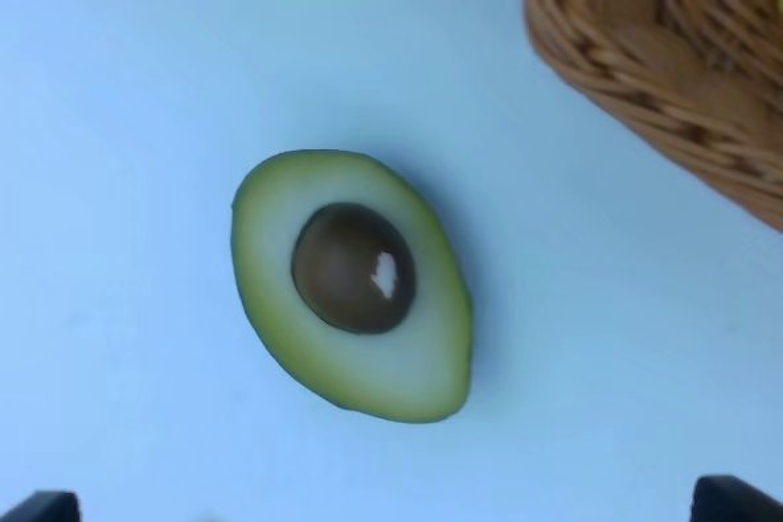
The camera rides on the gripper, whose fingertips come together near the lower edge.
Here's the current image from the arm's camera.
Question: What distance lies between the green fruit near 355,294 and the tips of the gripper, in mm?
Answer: 125

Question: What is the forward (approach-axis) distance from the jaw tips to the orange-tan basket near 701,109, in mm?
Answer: 109

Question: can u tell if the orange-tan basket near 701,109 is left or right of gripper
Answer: right

